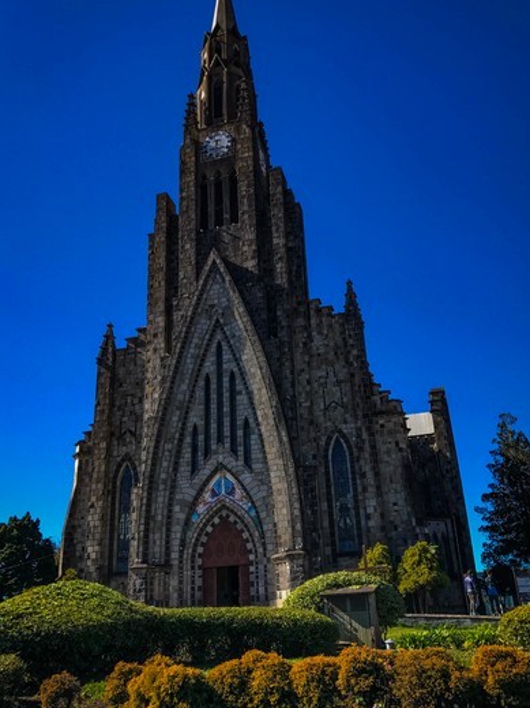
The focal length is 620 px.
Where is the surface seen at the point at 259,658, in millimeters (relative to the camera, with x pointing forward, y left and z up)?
(11345, 99, -5526)

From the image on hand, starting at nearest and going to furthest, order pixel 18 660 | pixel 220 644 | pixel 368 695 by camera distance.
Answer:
1. pixel 368 695
2. pixel 18 660
3. pixel 220 644

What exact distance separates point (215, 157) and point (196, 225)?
5163 millimetres

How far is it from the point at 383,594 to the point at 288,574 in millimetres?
8371

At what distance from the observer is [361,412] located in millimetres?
29981

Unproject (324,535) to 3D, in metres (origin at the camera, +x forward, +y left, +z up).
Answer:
(28.51, -2.75, -8.29)

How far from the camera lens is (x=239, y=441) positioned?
30.7 meters

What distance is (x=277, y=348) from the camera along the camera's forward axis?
31948 millimetres

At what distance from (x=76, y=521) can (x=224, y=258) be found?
53.5 feet

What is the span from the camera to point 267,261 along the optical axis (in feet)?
114

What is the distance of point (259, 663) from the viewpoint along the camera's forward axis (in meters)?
11.1

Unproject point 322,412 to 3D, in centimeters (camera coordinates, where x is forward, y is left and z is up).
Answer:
(3074, -283, -289)

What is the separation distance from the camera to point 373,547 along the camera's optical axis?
2714 cm

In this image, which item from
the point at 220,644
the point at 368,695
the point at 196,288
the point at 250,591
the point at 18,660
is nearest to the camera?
the point at 368,695

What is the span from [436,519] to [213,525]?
11.7 meters

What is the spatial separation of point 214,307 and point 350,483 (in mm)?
11739

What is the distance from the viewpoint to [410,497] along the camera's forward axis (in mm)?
28336

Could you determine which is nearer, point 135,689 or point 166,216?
point 135,689

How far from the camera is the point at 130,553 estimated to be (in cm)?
3075

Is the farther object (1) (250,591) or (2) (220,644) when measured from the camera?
(1) (250,591)

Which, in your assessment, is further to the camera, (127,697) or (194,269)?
(194,269)

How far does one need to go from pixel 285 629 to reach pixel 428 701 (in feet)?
22.3

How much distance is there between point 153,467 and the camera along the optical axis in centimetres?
3097
